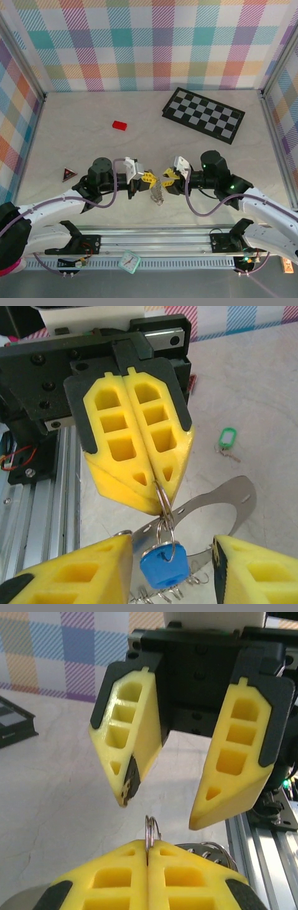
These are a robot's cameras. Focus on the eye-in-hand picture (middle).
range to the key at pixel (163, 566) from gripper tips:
0.013 meters
